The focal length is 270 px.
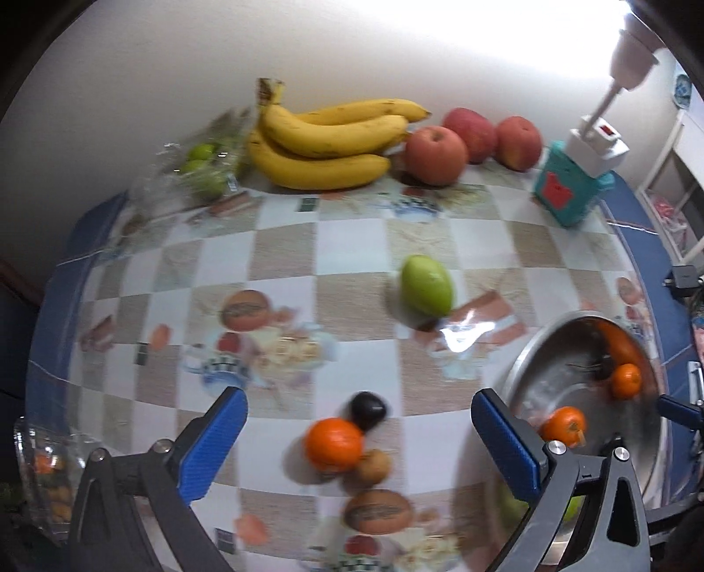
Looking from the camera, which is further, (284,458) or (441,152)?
(441,152)

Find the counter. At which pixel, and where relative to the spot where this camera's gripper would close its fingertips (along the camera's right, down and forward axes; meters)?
[286,246], offset (-0.069, -0.097, 0.124)

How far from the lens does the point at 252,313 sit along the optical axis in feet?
0.75

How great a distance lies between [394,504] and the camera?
162 millimetres

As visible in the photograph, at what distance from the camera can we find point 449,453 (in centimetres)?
17.5

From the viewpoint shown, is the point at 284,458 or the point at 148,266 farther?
the point at 148,266

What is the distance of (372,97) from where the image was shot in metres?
0.29

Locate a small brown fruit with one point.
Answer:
[373,467]

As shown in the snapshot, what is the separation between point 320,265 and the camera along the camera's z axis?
0.24 meters

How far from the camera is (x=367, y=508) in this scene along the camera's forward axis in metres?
0.16

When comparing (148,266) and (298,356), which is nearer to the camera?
(298,356)

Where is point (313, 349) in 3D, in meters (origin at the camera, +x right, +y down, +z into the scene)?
(-0.034, 0.032, 0.214)

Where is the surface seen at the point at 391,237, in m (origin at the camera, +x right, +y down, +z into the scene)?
(0.034, -0.069, 0.252)

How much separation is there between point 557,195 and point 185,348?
0.44 meters

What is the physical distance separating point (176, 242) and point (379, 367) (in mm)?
280

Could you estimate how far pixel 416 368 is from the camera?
0.20 m

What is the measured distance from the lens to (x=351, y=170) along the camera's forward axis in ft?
0.86

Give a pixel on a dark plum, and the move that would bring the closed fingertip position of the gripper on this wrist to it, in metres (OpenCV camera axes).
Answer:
[368,408], offset (0.009, 0.032, 0.043)

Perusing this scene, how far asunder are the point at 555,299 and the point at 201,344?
344 mm

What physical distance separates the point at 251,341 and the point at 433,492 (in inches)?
7.59
